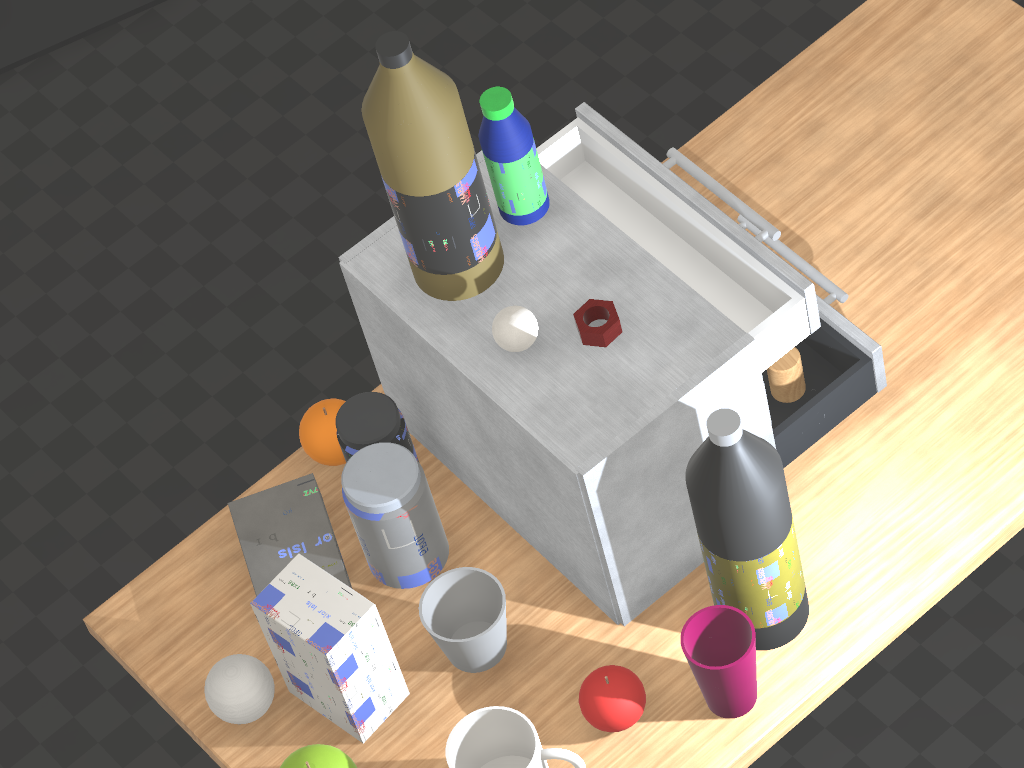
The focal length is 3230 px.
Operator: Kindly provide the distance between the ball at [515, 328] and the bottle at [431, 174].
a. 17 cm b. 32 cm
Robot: a
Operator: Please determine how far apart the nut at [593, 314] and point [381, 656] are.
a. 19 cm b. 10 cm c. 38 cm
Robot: c
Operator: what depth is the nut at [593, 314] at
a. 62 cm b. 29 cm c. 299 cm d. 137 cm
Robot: c
